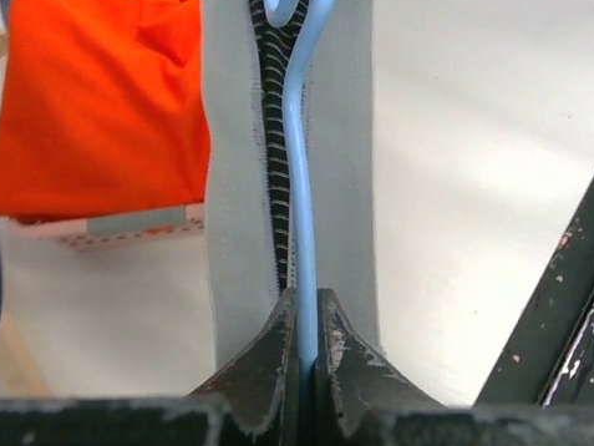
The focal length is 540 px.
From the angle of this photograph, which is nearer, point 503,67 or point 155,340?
point 155,340

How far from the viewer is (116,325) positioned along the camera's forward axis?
1.571 ft

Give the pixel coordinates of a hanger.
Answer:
[301,168]

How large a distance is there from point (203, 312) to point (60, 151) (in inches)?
6.94

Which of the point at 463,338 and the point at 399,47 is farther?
the point at 399,47

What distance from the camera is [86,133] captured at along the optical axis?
43.8 cm

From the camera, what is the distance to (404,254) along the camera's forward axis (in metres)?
0.472

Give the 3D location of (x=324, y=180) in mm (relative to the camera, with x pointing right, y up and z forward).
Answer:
(9, 14, 173)

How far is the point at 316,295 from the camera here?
0.420ft

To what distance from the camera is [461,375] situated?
43.3 centimetres

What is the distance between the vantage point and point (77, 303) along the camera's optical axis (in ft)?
1.607

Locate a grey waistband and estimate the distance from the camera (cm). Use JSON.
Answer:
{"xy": [232, 156], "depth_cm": 18.9}

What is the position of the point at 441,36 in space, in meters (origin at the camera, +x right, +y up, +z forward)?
(0.147, 0.189, 0.543)

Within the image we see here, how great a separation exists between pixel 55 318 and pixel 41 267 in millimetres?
52

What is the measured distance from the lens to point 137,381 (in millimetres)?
460

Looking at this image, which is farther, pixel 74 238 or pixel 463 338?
pixel 74 238

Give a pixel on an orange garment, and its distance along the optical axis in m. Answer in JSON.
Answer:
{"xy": [99, 94], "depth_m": 0.443}

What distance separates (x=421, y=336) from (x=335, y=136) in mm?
311

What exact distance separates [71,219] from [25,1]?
0.185m

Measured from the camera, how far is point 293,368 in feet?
0.306
